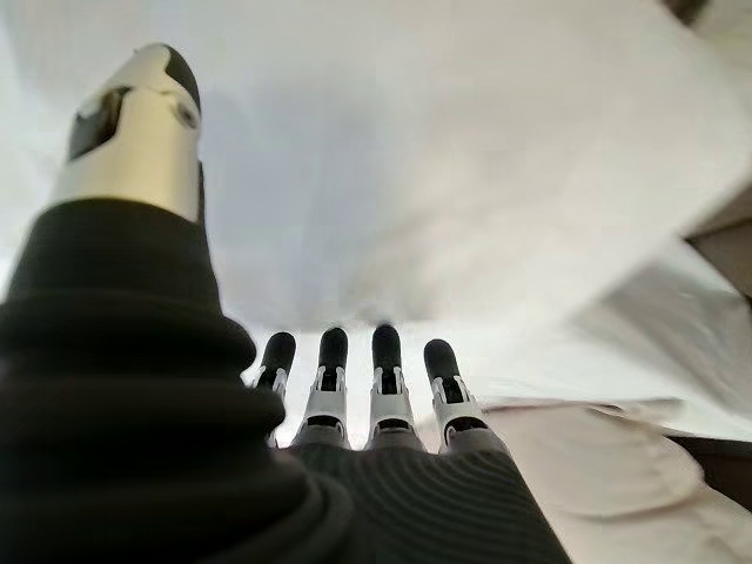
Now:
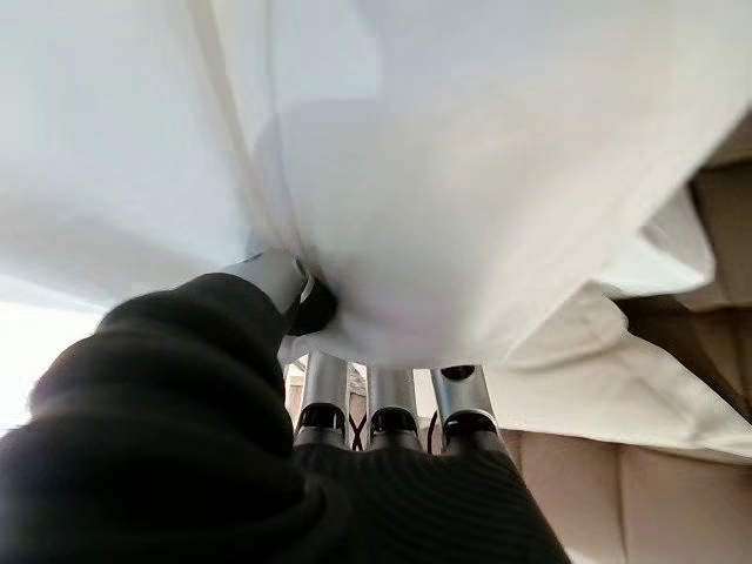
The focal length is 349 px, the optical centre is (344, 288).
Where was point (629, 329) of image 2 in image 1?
[705, 481]
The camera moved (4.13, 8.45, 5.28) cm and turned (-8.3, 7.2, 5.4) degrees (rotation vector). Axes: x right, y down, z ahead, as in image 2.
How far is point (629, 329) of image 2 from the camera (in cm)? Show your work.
In image 1: (705, 481)
Lens distortion: too large to triangulate
Depth ≈ 46.7 cm
